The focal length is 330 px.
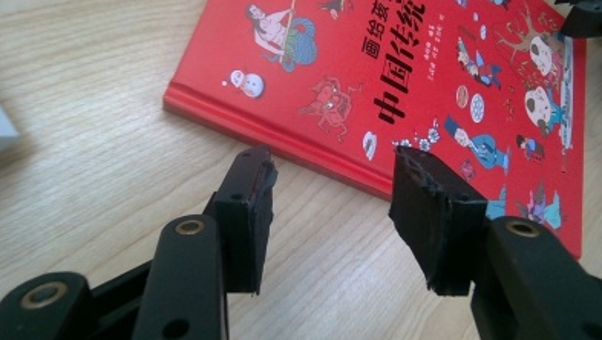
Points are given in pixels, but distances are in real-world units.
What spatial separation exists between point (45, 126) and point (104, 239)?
4.2 centimetres

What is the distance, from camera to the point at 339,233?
14.8cm

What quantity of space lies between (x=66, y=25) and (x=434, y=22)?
169mm

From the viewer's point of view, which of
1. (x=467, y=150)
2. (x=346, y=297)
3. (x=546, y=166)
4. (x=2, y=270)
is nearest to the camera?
(x=2, y=270)

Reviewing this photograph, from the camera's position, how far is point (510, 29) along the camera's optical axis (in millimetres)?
207

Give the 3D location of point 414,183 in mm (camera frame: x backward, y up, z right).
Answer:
(-87, -3, 30)

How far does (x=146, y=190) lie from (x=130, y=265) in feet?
0.086

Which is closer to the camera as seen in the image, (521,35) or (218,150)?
(218,150)

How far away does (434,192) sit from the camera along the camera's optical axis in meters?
0.077

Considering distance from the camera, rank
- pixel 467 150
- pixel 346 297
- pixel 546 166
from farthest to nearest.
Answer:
pixel 546 166 > pixel 467 150 > pixel 346 297

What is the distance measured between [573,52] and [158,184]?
0.933ft

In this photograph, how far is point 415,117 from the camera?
16.2cm

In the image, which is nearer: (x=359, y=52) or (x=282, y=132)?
(x=282, y=132)

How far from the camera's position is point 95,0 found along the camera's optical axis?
0.397 feet

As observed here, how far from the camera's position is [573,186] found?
208 mm

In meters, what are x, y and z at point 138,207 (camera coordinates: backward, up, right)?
(-0.117, -0.013, -0.057)

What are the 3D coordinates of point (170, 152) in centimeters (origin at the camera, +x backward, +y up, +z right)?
(-12.4, 0.7, -4.9)

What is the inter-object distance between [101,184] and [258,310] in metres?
0.073

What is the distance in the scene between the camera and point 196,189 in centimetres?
12.6

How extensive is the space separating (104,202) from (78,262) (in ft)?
0.067

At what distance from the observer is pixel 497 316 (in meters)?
0.067

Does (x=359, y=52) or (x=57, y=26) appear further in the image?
(x=359, y=52)

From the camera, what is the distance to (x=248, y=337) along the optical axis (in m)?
0.126
